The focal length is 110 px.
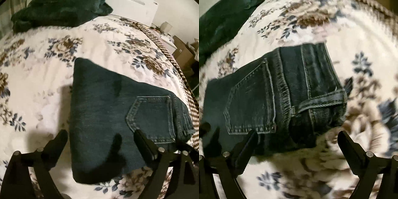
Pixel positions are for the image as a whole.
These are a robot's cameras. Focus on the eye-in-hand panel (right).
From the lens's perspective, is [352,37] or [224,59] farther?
[224,59]

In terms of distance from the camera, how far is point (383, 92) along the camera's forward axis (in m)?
0.162

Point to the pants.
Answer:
(280, 96)

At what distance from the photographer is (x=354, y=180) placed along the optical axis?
144 mm

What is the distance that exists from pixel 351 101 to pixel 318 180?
170 millimetres

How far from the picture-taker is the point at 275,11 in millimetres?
382

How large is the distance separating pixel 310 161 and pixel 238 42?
21.38 inches

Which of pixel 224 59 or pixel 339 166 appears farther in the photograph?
pixel 224 59

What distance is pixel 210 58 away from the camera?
0.495m

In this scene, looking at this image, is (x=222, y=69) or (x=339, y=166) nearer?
(x=339, y=166)

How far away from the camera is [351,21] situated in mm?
223

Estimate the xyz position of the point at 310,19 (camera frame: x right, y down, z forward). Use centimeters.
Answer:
(3.8, -25.8, 27.7)

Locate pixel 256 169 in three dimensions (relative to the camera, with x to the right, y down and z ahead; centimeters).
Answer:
(-10.7, 17.6, 21.6)

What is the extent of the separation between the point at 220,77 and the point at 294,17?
15.07 inches

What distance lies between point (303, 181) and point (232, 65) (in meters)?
0.440

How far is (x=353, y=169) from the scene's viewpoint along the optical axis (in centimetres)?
6.6

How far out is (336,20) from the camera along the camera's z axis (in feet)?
0.794

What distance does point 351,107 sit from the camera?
18.6 centimetres
